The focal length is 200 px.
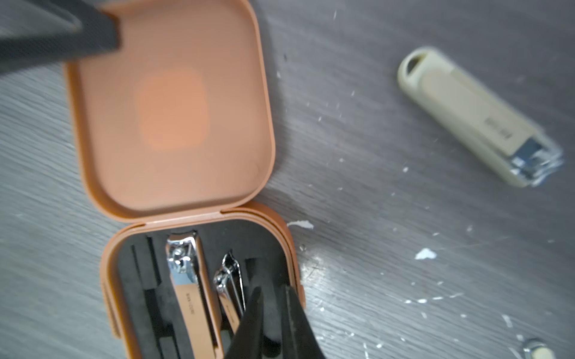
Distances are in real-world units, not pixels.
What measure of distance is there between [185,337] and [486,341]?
0.597 feet

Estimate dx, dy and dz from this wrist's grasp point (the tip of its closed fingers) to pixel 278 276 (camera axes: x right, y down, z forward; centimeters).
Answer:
(-0.1, -0.3, 1.2)

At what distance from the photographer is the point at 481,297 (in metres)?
0.120

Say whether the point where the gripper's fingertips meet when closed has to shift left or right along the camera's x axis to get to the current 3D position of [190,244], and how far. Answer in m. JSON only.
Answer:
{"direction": "left", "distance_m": 0.048}

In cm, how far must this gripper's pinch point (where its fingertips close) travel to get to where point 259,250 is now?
2.3

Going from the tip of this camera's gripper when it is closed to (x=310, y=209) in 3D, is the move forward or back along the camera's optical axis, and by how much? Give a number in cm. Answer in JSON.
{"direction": "forward", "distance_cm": 2.4}

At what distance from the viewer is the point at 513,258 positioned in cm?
11.5

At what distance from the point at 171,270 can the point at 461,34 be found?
188 millimetres

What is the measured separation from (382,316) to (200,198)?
0.428 ft

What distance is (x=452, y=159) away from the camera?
110 mm

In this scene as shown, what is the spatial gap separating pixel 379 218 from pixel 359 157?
0.036 metres

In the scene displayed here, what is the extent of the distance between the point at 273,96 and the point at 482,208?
13.1 cm

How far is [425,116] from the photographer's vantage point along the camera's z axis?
10.8 cm

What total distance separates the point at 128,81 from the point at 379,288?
184mm

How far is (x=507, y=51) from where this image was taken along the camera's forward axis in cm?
10.1

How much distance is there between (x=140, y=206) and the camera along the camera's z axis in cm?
11.7

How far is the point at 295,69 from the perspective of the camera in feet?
0.354

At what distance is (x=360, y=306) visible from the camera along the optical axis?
12.6 cm

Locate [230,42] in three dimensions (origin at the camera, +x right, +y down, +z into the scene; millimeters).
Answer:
(-26, -68, 106)

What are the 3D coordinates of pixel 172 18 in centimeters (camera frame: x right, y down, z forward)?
(-5.7, -8.0, 10.7)

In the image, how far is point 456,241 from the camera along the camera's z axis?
11.6 cm

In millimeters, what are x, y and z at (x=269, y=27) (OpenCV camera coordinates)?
(-6, -75, 106)
